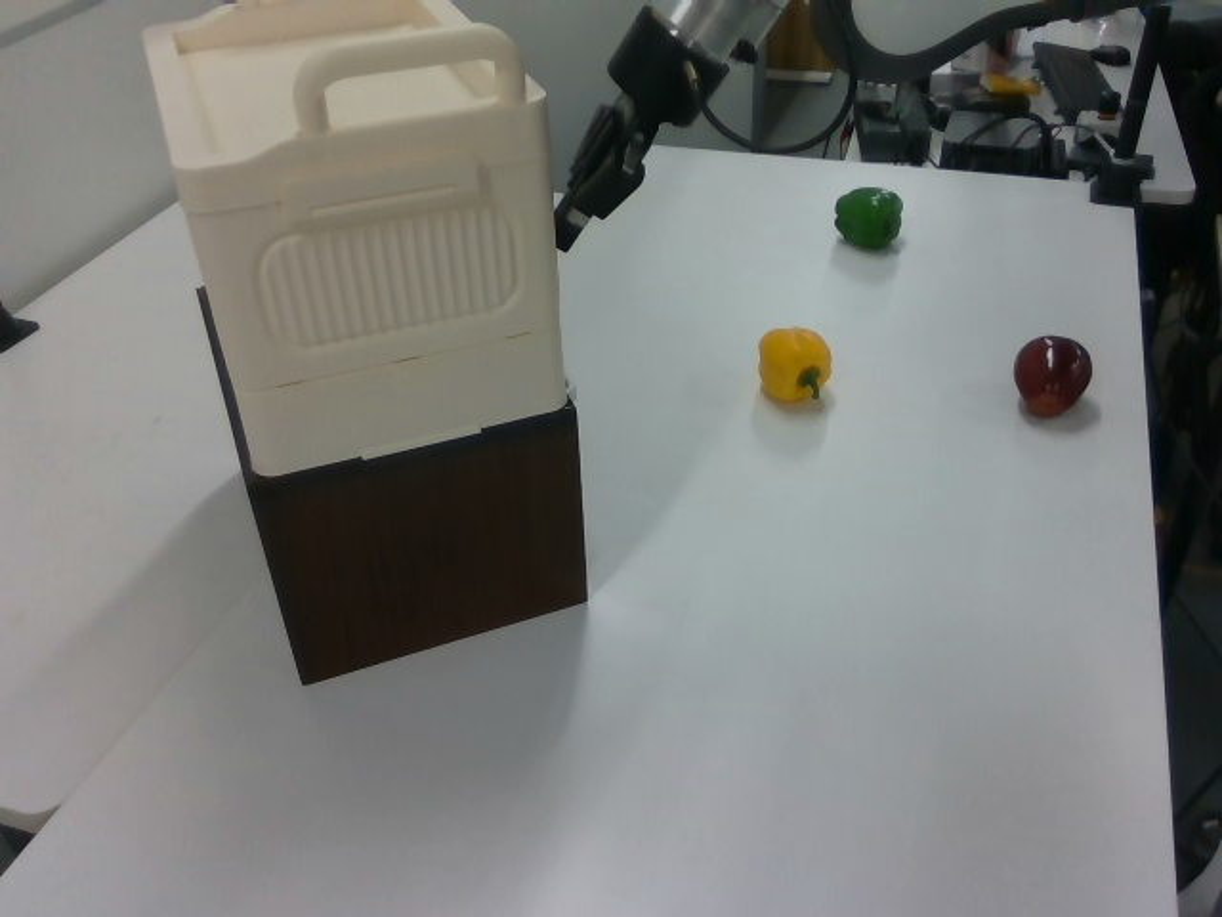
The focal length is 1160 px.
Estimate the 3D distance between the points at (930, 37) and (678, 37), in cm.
18.3
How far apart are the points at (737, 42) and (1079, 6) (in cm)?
21.7
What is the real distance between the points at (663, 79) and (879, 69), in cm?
16.0
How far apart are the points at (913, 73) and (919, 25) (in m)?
0.035
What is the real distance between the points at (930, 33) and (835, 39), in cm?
5.7
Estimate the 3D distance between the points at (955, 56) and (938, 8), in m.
0.037
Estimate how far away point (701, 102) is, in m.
0.829
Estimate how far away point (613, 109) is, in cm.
86.2
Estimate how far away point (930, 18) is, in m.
0.685
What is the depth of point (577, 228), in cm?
88.3
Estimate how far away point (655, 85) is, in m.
0.808
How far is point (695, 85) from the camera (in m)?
0.811
